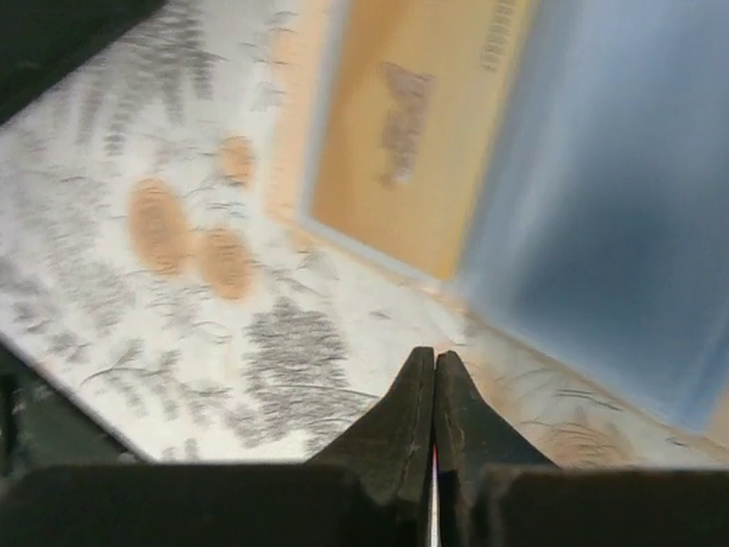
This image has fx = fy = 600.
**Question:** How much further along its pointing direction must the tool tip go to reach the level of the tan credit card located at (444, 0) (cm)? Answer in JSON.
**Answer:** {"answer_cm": 7.6}

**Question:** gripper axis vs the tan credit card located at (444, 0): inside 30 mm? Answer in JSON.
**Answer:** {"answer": false}

